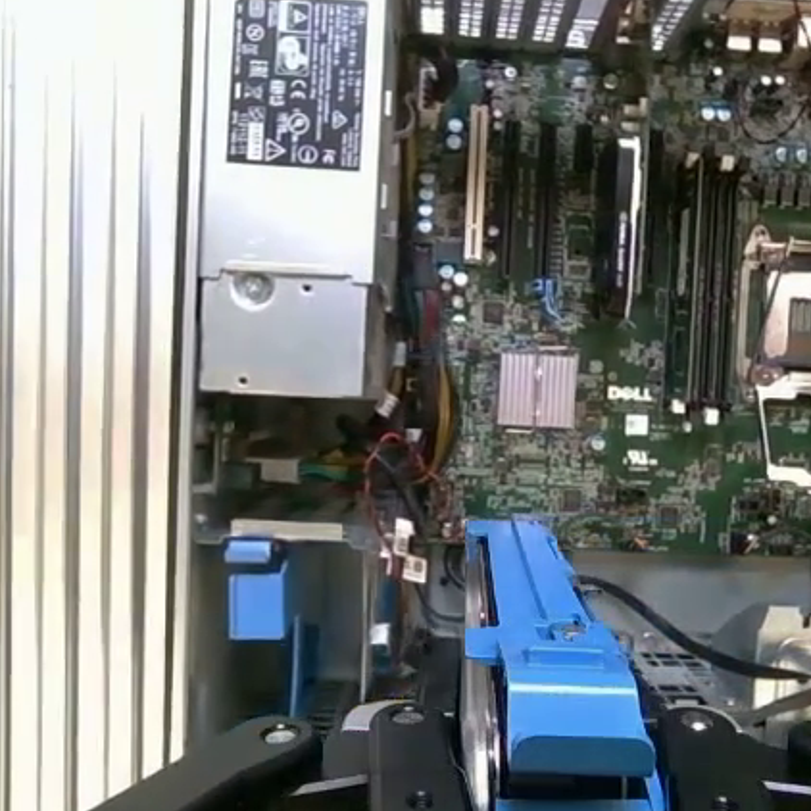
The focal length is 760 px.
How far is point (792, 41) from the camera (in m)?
0.421
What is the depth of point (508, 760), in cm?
9.9
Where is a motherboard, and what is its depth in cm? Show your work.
Position in the image: (698, 366)
Opposite edges: (669, 547), (691, 58)
Size in pixels = sqrt((691 - 669)^2 + (547 - 58)^2) = 489 px
Real size ≈ 28.9 cm
Depth = focal length * real size / size in pixels = 760 * 28.9 / 489 = 44.9 cm
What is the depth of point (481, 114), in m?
0.425
